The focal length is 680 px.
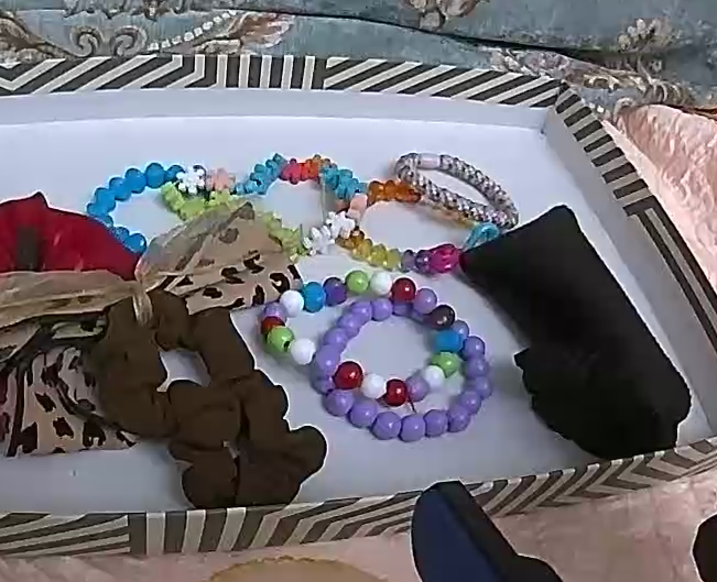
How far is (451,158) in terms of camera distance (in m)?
0.338

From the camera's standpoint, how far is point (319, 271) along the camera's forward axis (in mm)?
278

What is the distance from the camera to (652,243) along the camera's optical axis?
1.033 ft

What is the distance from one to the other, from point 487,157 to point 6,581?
30.3 centimetres

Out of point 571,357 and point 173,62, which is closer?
point 571,357

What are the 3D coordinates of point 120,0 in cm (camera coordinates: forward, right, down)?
(35.3, -13.0, -17.3)

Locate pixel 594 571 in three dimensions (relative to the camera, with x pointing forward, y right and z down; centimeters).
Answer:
(21.3, 8.8, 9.4)

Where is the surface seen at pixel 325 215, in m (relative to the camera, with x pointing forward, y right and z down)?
(0.299, -0.014, -0.033)

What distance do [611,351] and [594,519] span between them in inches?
2.35

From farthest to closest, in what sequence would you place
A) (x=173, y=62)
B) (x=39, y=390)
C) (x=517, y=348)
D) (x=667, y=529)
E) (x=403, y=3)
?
1. (x=403, y=3)
2. (x=173, y=62)
3. (x=517, y=348)
4. (x=667, y=529)
5. (x=39, y=390)

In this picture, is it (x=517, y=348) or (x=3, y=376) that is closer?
(x=3, y=376)

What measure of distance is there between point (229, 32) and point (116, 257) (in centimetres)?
18.5

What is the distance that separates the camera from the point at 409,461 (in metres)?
0.228

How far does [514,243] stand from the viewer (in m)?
0.276

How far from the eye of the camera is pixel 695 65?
463 mm

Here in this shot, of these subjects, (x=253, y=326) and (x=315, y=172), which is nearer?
(x=253, y=326)

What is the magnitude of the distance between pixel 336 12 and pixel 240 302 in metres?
0.225

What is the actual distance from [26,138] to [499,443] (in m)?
0.253

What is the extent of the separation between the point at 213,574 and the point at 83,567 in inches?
1.52

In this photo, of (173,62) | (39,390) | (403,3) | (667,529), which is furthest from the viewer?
(403,3)

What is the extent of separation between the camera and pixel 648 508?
0.237 metres

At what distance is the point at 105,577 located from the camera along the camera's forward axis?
174 mm

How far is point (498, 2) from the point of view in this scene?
1.339 ft
